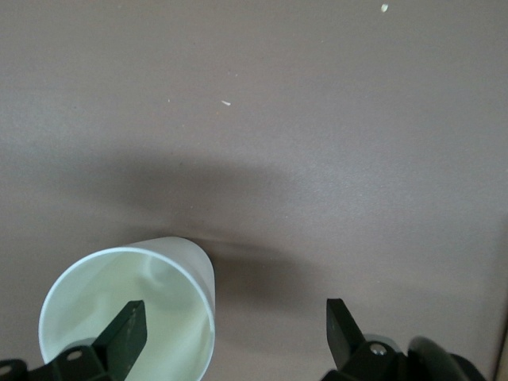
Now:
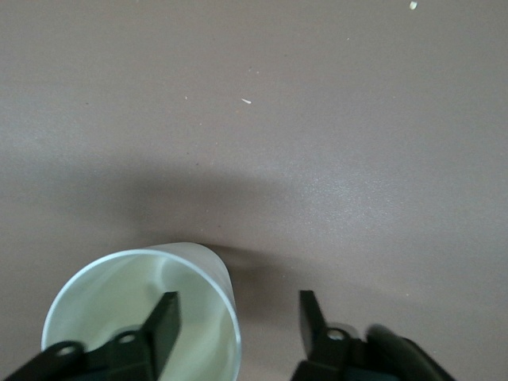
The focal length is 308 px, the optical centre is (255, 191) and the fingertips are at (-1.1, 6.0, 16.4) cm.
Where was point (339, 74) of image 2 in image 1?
[314, 75]
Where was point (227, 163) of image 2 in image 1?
[209, 162]
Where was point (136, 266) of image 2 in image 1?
[124, 261]
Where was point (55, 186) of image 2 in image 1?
[49, 186]
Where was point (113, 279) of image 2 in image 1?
[103, 273]
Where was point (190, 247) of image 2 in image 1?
[175, 242]
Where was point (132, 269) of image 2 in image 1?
[120, 263]
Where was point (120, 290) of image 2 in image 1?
[110, 282]
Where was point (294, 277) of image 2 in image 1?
[288, 265]
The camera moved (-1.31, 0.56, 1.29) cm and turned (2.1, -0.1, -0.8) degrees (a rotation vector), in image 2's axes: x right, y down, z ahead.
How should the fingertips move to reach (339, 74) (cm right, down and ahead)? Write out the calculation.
Same point in image 1: (314, 75)
Lens distortion: small
Corrected for the turn = (314, 75) rotated by (-2.1, 0.1, 0.8) degrees = (315, 89)
Disparity in x = 315 - 339 = -24 px
Pixels from centre = 315 - 255 = 60 px
Depth = (focal length * move right - pixels from centre * move ahead) / disparity = (308 * (-1.31) - 60 * 1.29) / (-24) = (-403.48 - 77.4) / (-24) = -480.88 / (-24) = 20.0 cm
Right of the camera = (x - centre x) * depth / focal length = (339 - 255) * 20.0 / 308 = 5.5 cm
Down from the camera = (y - centre y) * depth / focal length = (74 - 191) * 20.0 / 308 = -7.6 cm
Offset = (right, down, depth) - fingertips = (5.5, -7.6, 20.0) - (-1.1, 6.0, 16.4) = (6.6, -13.6, 3.6) cm
Between the fingers? no
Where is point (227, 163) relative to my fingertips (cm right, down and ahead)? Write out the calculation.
Same point in image 1: (209, 162)
Lens distortion: small
Corrected for the turn = (209, 162) rotated by (-2.1, 0.1, 0.8) degrees = (210, 173)
Disparity in x = 210 - 227 = -17 px
Pixels from centre = 210 - 255 = -45 px
Depth = (focal length * move right - pixels from centre * move ahead) / disparity = (308 * (-1.31) - (-45) * 1.29) / (-17) = (-403.48 - (-58.05)) / (-17) = -345.43 / (-17) = 20.3 cm
Right of the camera = (x - centre x) * depth / focal length = (227 - 255) * 20.3 / 308 = -1.8 cm
Down from the camera = (y - centre y) * depth / focal length = (163 - 191) * 20.3 / 308 = -1.8 cm
Offset = (right, down, depth) - fingertips = (-1.8, -1.8, 20.3) - (-1.1, 6.0, 16.4) = (-0.7, -7.8, 3.9) cm
Between the fingers? no
